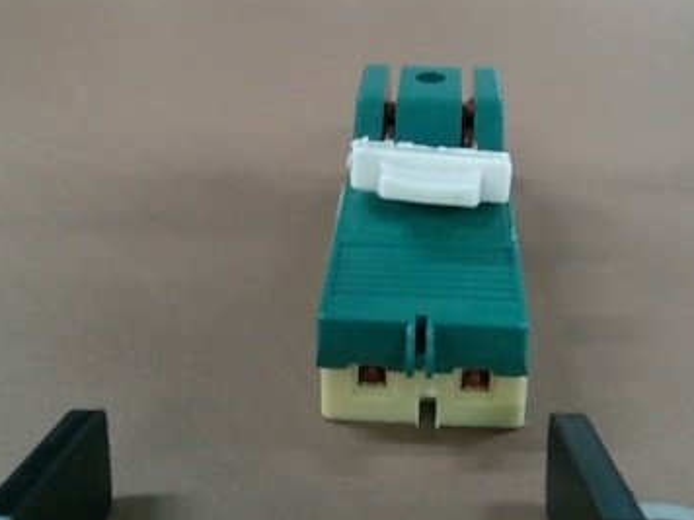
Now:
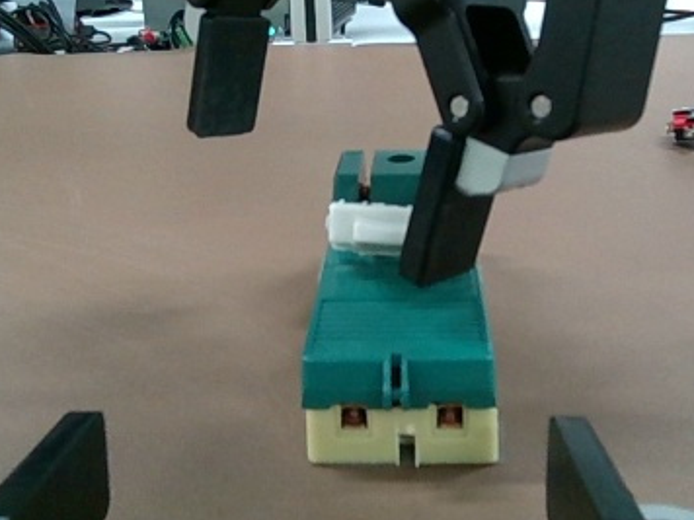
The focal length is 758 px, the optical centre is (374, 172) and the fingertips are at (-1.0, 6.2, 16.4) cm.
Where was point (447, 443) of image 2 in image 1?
[470, 405]
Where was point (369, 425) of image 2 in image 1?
[388, 383]
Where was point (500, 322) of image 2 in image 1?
[529, 262]
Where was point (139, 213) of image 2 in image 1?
[147, 114]
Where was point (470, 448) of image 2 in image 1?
[495, 413]
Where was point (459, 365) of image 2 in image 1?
[489, 331]
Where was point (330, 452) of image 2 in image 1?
[345, 409]
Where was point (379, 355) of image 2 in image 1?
[402, 316]
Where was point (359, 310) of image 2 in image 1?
[381, 258]
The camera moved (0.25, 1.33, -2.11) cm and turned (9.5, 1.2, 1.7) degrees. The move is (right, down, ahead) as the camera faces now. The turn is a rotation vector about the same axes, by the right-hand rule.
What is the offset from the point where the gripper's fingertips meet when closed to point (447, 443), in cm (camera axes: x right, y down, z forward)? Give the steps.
Match in image 1: (470, 405)
Lens distortion: small
Corrected for the turn = (470, 405) rotated by (-9.5, -1.2, -1.7) degrees = (469, 547)
Shift in y = 547 - 443 = 104 px
Pixels from centre = 547 - 172 = 375 px
Depth = (focal length * move down - pixels from centre * move ahead) / shift = (758 * 1.33 - 375 * (-2.11)) / 104 = (1008.14 - (-791.25)) / 104 = 1799.39 / 104 = 17.3 cm
Right of the camera = (x - centre x) * depth / focal length = (447 - 374) * 17.3 / 758 = 1.7 cm
Down from the camera = (y - centre y) * depth / focal length = (443 - 172) * 17.3 / 758 = 6.2 cm
Offset = (right, down, depth) - fingertips = (1.7, 6.2, 17.3) - (-1.0, 6.2, 16.4) = (2.7, 0.0, 0.9) cm
If I closed now, would that point be between the fingertips? maybe
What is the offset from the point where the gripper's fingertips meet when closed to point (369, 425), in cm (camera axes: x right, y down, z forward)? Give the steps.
Match in image 1: (388, 383)
Lens distortion: small
Corrected for the turn = (388, 383) rotated by (-9.5, -1.2, -1.7) degrees = (381, 526)
Shift in y = 526 - 425 = 101 px
Pixels from centre = 526 - 172 = 354 px
Depth = (focal length * move down - pixels from centre * move ahead) / shift = (758 * 1.33 - 354 * (-2.11)) / 101 = (1008.14 - (-746.94)) / 101 = 1755.08 / 101 = 17.4 cm
Right of the camera = (x - centre x) * depth / focal length = (369 - 374) * 17.4 / 758 = -0.1 cm
Down from the camera = (y - centre y) * depth / focal length = (425 - 172) * 17.4 / 758 = 5.8 cm
Offset = (right, down, depth) - fingertips = (-0.1, 5.8, 17.4) - (-1.0, 6.2, 16.4) = (0.9, -0.4, 1.0) cm
If I closed now, would that point be between the fingertips? maybe
